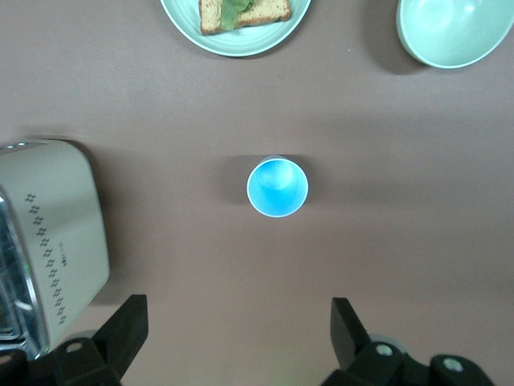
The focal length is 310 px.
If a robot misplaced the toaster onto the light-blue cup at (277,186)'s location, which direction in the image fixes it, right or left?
left
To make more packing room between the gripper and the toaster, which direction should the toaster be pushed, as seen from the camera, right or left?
left
